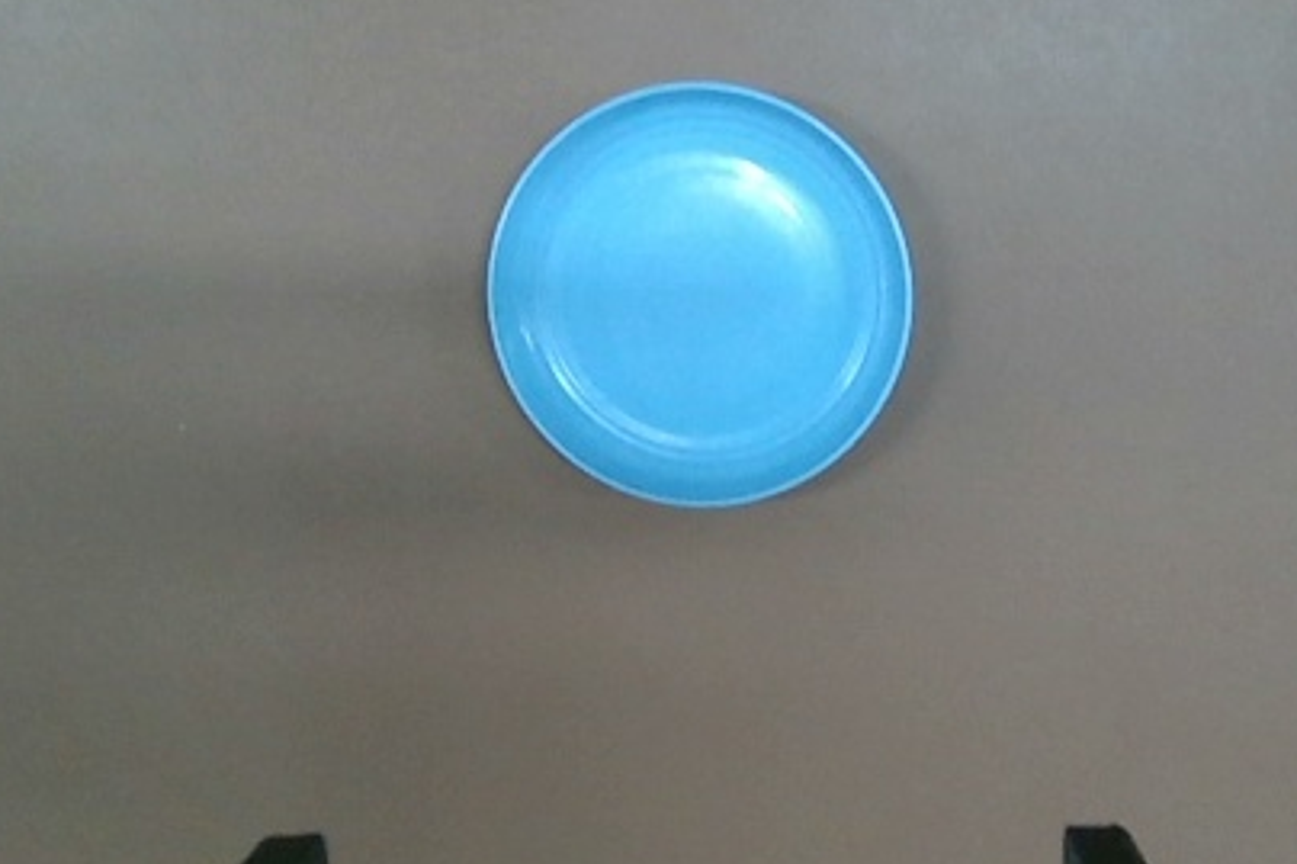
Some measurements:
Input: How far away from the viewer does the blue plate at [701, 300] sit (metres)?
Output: about 0.595 metres
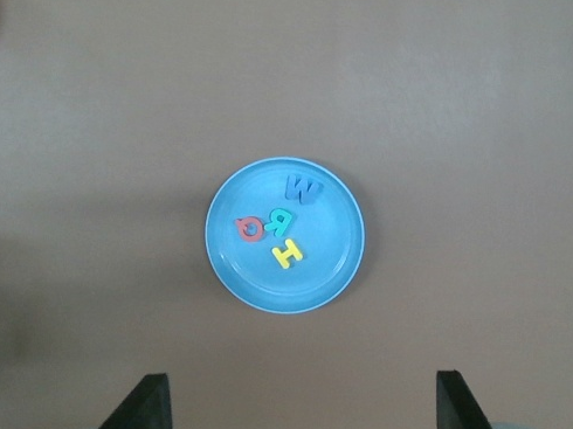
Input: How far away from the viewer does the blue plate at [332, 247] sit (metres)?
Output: about 0.578 metres
